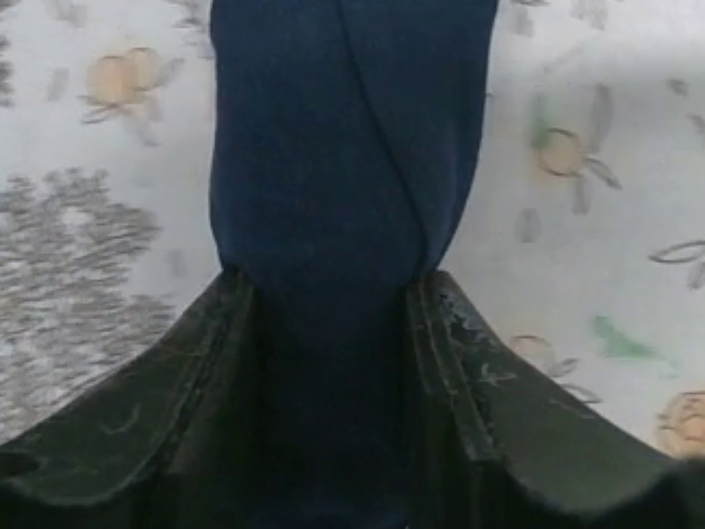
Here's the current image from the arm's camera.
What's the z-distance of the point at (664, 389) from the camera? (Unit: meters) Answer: 0.169 meters.
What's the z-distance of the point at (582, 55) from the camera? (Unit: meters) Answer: 0.163 meters.
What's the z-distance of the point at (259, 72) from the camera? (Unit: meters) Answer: 0.130 meters.
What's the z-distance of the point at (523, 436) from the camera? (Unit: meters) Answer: 0.082 meters.
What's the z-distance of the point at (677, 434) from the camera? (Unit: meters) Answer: 0.169 meters.
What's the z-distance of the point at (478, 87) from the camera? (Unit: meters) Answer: 0.135 meters.
